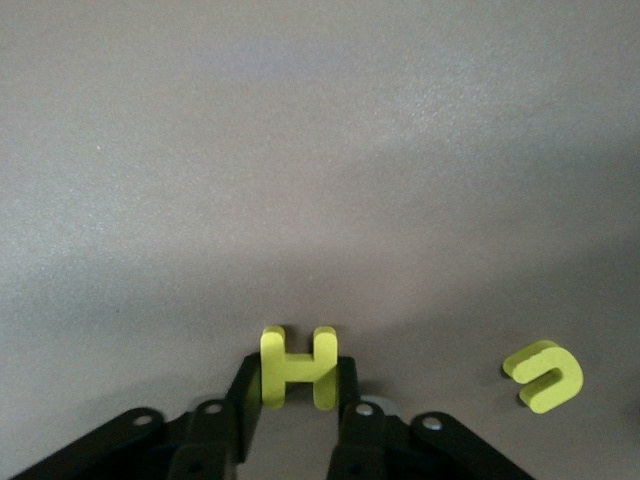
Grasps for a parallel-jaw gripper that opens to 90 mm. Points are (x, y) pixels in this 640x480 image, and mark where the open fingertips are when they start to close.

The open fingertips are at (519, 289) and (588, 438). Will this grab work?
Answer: Yes

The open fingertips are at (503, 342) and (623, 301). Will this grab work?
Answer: No

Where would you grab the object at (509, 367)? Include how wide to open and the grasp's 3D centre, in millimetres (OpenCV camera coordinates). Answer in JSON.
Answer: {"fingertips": [[489, 398], [594, 343]], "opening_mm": 47, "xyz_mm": [87, 51, 154]}

